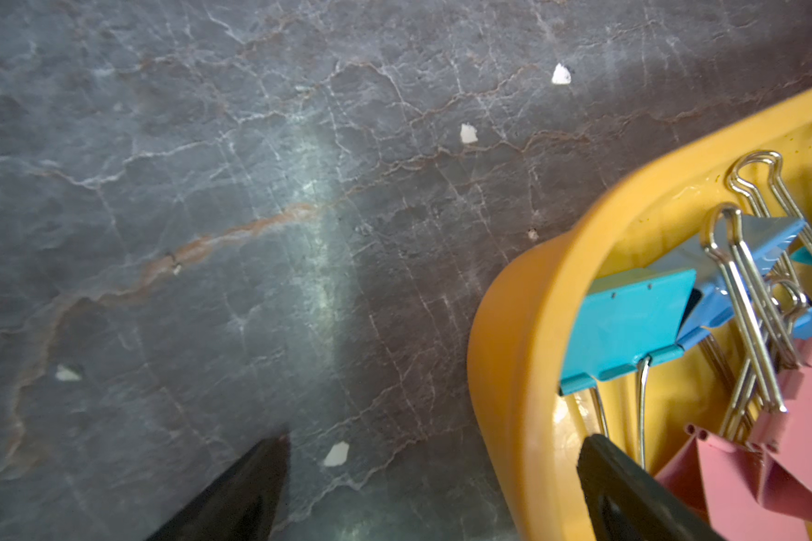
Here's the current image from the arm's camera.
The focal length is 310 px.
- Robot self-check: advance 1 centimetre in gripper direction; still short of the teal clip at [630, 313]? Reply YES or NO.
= YES.
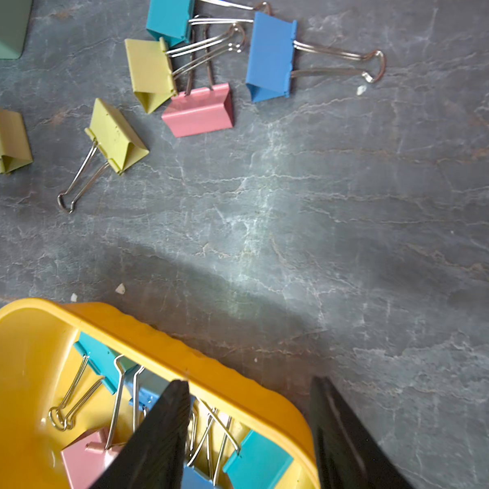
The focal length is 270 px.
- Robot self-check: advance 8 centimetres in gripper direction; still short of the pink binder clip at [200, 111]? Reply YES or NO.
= YES.
